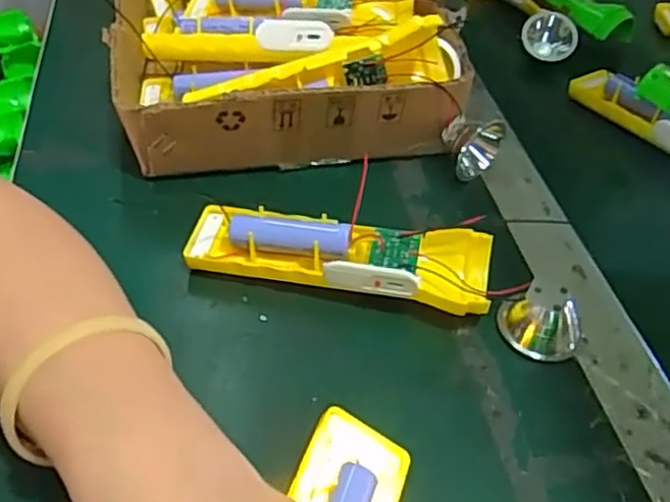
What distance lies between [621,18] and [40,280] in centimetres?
50.4

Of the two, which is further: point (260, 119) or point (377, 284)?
point (260, 119)

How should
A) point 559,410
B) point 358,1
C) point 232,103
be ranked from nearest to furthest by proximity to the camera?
1. point 559,410
2. point 232,103
3. point 358,1

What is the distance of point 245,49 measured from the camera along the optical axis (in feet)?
1.433

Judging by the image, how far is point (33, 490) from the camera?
29.4cm

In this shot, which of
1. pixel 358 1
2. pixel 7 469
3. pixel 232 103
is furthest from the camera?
pixel 358 1

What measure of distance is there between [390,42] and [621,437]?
0.245 metres

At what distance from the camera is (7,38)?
2.358 feet

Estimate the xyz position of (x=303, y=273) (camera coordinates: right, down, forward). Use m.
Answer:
(-0.017, 0.011, 0.358)

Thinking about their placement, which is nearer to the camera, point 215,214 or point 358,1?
point 215,214

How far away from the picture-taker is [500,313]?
1.214 ft

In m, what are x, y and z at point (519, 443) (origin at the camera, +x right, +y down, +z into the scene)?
(0.086, 0.089, 0.319)

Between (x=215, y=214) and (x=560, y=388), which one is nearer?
(x=560, y=388)

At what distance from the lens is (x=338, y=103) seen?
0.401 meters

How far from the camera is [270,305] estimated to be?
0.367 m

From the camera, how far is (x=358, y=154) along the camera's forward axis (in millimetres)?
439

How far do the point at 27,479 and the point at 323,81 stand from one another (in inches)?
10.24

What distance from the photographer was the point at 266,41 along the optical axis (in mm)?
432

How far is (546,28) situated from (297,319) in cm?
35.5

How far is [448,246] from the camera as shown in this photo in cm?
37.8

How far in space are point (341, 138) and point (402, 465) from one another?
0.691 ft

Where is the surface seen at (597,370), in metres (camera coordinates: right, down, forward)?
(0.133, 0.060, 0.347)
